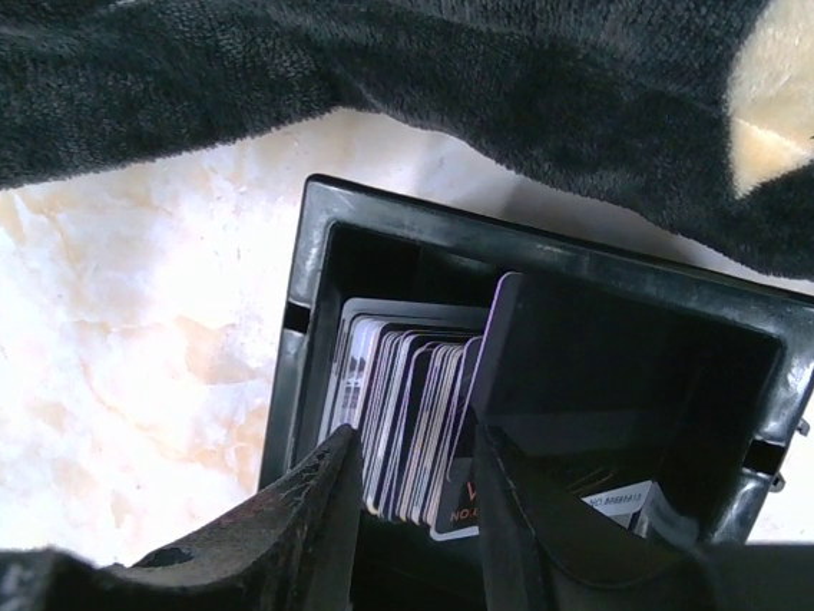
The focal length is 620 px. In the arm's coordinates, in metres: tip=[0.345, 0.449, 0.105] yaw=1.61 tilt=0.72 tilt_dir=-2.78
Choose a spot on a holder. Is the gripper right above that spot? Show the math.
Holder: at (573, 260)
Where the gripper would land: (433, 419)
Gap right in the picture ≈ 0.034 m
Gap up in the picture ≈ 0.042 m
Picture right, in the arm's axes = (cos(yaw), sin(yaw)) = (cos(1.61), sin(1.61)) = (-0.039, 0.999)
Picture up, in the arm's axes = (-sin(yaw), cos(yaw)) = (-0.999, -0.039)
Move = gap right * picture right + gap up * picture up = 0.034 * (-0.039, 0.999) + 0.042 * (-0.999, -0.039) = (-0.043, 0.032) m
New position = tip + move = (0.345, 0.449) + (-0.043, 0.032) = (0.302, 0.481) m
Distance to move = sqrt((-0.043)^2 + 0.032^2) = 0.054 m
Lined up (within 0.02 m)? 0.054 >= 0.02, so no
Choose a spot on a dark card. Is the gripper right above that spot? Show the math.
Dark card: at (602, 357)
Where the gripper would land: (433, 419)
Gap right in the picture ≈ 0.042 m
Gap up in the picture ≈ 0.015 m
Picture right, in the arm's axes = (cos(yaw), sin(yaw)) = (cos(1.61), sin(1.61)) = (-0.039, 0.999)
Picture up, in the arm's axes = (-sin(yaw), cos(yaw)) = (-0.999, -0.039)
Move = gap right * picture right + gap up * picture up = 0.042 * (-0.039, 0.999) + 0.015 * (-0.999, -0.039) = (-0.017, 0.041) m
New position = tip + move = (0.345, 0.449) + (-0.017, 0.041) = (0.328, 0.490) m
Distance to move = sqrt((-0.017)^2 + 0.041^2) = 0.044 m
Lined up (within 0.02 m)? 0.044 >= 0.02, so no
